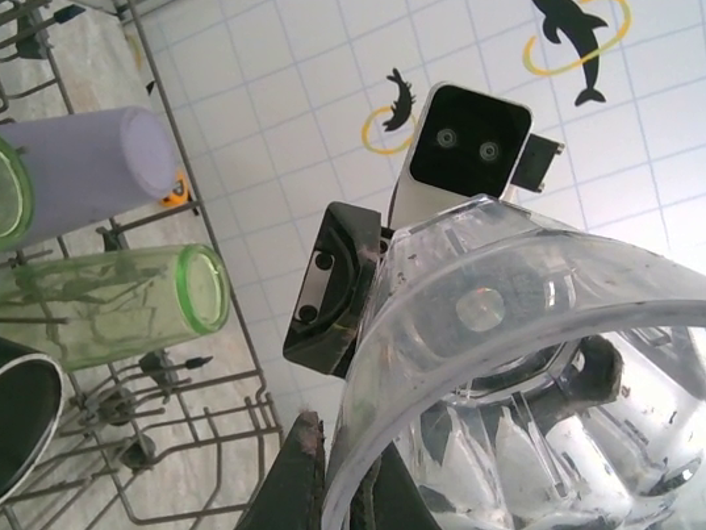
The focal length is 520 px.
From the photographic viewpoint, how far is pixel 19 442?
0.248 meters

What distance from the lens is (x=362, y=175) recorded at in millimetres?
758

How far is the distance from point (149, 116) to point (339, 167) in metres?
0.448

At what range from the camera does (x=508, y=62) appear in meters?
0.694

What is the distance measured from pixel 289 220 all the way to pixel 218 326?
45.7cm

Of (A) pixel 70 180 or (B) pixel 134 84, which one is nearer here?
(A) pixel 70 180

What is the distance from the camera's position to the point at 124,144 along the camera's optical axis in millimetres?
302

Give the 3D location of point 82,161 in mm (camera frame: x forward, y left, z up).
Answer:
(303, 164, 63)

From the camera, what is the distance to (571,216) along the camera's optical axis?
73.9 cm

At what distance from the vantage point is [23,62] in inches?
18.62

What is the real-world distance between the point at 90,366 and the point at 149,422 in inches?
7.48

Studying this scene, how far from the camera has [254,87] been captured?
2.440 feet

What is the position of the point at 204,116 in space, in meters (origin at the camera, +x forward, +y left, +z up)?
(0.764, 0.224, 0.224)

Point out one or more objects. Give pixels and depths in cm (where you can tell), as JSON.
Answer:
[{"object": "lavender cup", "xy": [87, 161], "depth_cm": 30.3}, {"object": "glass", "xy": [541, 378]}]

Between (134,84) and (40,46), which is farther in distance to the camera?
(134,84)

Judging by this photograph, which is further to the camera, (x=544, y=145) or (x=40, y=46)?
(x=40, y=46)

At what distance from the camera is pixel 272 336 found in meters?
0.846

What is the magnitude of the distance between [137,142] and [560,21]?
0.591m
